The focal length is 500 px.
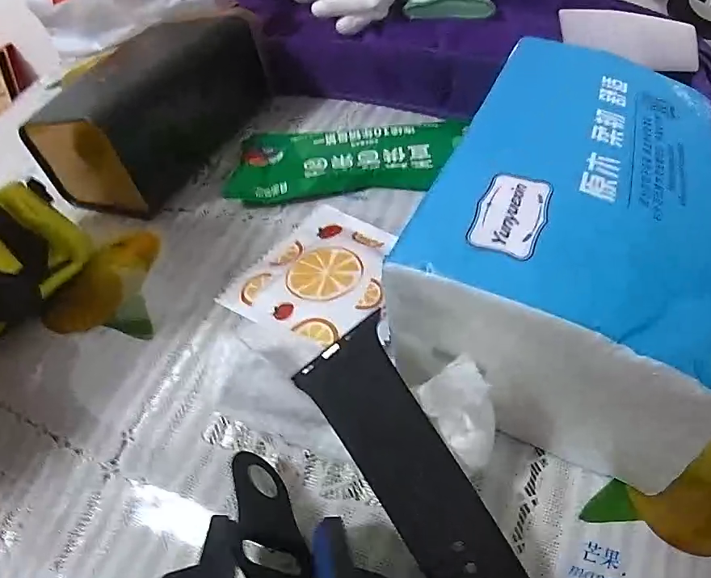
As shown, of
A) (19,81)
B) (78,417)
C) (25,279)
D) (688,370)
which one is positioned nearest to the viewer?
(688,370)

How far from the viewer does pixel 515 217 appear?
0.371ft

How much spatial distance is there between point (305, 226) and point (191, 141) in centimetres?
8.1

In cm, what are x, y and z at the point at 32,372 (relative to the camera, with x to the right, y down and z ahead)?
(-13.3, 2.9, 17.3)

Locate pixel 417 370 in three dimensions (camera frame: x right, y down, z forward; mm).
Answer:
(17, 22, 137)

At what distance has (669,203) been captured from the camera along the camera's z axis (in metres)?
0.111

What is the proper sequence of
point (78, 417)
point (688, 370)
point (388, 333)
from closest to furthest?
point (688, 370)
point (388, 333)
point (78, 417)

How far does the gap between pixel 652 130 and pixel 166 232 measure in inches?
7.90

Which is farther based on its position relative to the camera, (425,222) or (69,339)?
(69,339)

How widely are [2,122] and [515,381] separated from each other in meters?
0.518

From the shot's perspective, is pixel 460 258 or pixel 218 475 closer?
pixel 460 258

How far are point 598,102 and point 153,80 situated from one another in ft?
0.594

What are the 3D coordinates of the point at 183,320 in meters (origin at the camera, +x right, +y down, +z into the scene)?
(-0.065, 0.011, 0.180)

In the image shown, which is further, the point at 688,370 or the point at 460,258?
the point at 460,258

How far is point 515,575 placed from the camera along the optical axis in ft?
0.316

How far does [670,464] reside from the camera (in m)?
0.105

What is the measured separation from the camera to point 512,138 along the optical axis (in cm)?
13.6

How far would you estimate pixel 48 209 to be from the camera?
0.197m

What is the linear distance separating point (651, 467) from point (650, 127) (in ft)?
0.333

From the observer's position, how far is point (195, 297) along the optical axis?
7.38 inches

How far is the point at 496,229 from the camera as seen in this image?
0.112m

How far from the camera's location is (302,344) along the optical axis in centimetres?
15.9

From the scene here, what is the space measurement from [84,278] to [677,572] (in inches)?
10.04
